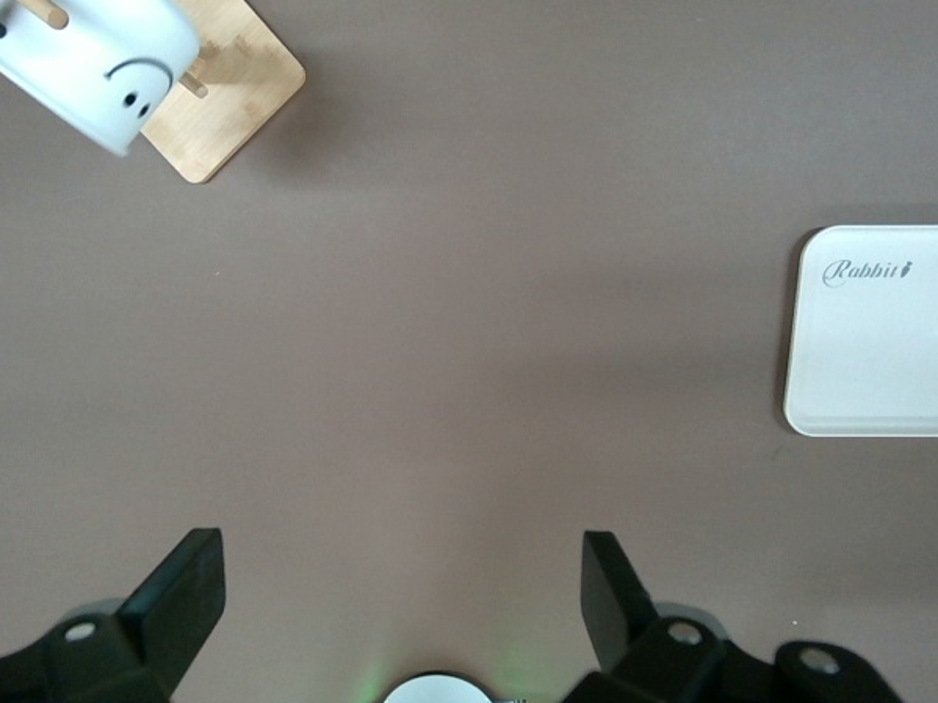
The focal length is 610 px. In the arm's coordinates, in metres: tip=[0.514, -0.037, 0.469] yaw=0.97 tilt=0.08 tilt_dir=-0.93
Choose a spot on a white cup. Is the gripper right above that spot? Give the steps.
White cup: at (104, 69)
Spot straight below the gripper: (444, 317)
Error right in the picture ≈ -0.175 m
Error up in the picture ≈ 0.179 m
Picture right, in the arm's axes = (cos(yaw), sin(yaw)) = (cos(0.97), sin(0.97)) = (0.565, 0.825)
Picture up, in the arm's axes = (-sin(yaw), cos(yaw)) = (-0.825, 0.565)
Move = error right × picture right + error up × picture up = -0.175 × (0.565, 0.825) + 0.179 × (-0.825, 0.565) = (-0.247, -0.043) m
Goal = tip + move = (0.514, -0.037) + (-0.247, -0.043) = (0.267, -0.080) m
Distance to move = √((-0.247)² + (-0.043)²) = 0.251 m
Lined up (within 0.02 m)? 0.251 ≥ 0.02, so no
